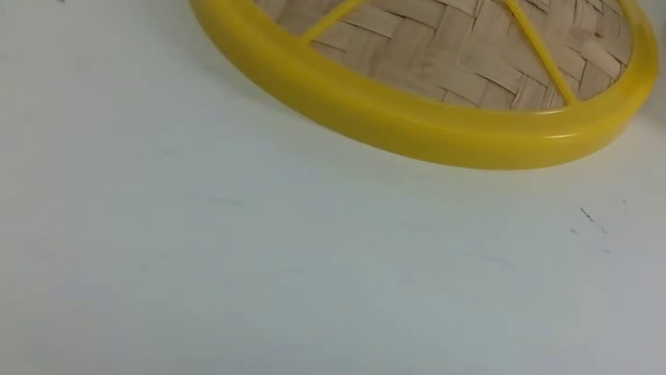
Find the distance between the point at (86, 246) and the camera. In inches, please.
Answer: 10.0
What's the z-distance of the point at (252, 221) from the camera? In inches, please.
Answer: 10.9
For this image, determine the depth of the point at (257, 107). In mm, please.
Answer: 321
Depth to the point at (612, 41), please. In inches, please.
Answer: 14.8
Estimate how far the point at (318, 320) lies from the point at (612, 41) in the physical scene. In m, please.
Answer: 0.211
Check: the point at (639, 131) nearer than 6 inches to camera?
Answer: no
